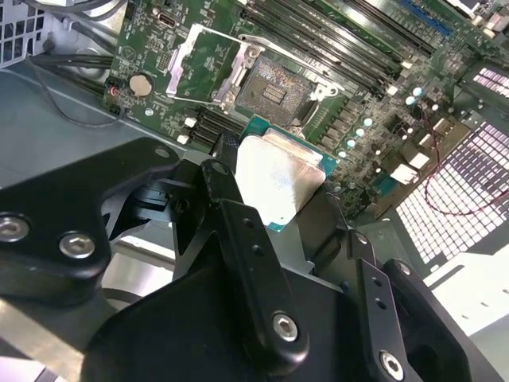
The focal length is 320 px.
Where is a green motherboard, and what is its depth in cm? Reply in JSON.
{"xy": [355, 76], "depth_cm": 28.3}
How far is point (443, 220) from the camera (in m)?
0.267
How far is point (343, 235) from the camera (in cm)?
12.1
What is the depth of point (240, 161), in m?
0.138
